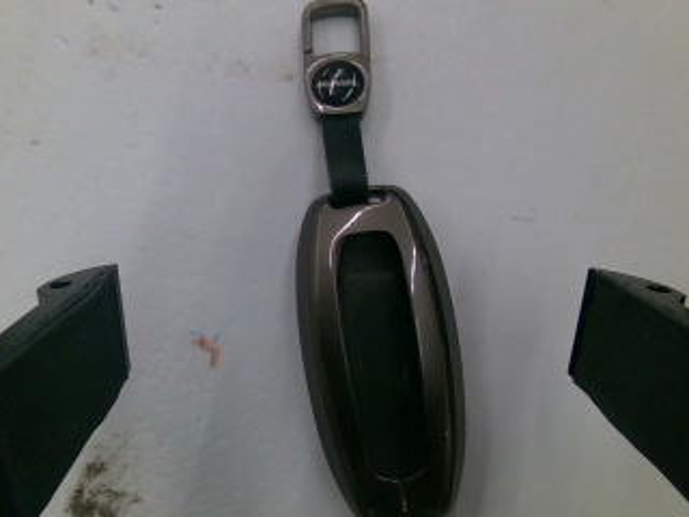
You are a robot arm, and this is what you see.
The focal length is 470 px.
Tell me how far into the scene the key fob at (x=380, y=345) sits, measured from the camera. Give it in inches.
5.0 inches
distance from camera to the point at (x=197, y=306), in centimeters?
14.2 centimeters
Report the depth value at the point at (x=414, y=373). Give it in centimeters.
12.5 centimeters
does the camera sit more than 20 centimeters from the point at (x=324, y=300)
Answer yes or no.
no
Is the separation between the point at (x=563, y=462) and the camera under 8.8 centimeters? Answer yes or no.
no
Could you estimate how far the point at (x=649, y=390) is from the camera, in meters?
0.082 meters
